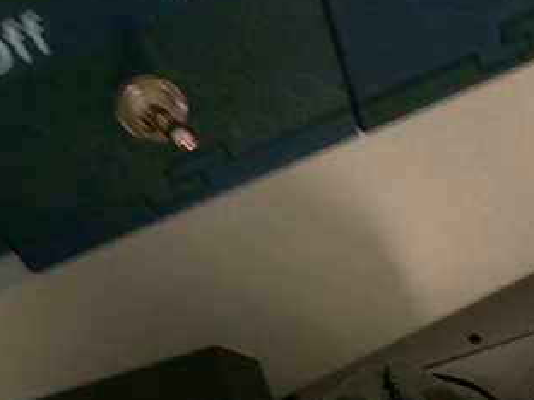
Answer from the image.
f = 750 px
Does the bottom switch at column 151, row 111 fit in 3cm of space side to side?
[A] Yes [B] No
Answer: A
